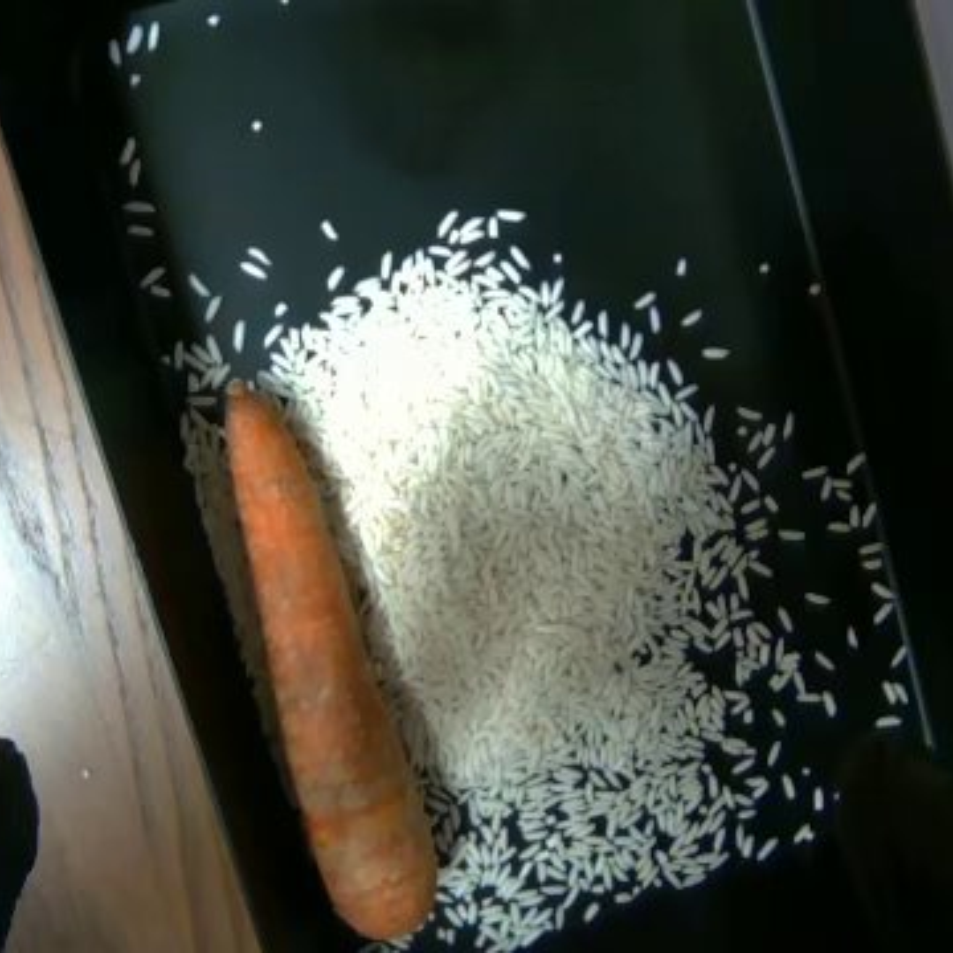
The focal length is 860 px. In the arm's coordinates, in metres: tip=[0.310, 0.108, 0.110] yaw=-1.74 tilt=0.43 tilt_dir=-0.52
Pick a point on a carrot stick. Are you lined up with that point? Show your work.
Carrot stick: at (366, 824)
Where the gripper would land: (357, 604)
Offset right in the image ≈ 0.001 m
Offset up in the image ≈ -0.046 m
Image right, in the arm's axes = (cos(yaw), sin(yaw)) = (cos(-1.74), sin(-1.74)) = (-0.168, -0.986)
Image up, in the arm's axes = (-sin(yaw), cos(yaw)) = (0.986, -0.168)
Move = offset right × image right + offset up × image up = 0.001 × (-0.168, -0.986) + (-0.046) × (0.986, -0.168) = (-0.046, 0.007) m
Target = tip + move = (0.310, 0.108) + (-0.046, 0.007) = (0.264, 0.115) m
Distance to move = √((-0.046)² + 0.007²) = 0.047 m
Lined up (within 0.02 m)? 0.047 ≥ 0.02, so no
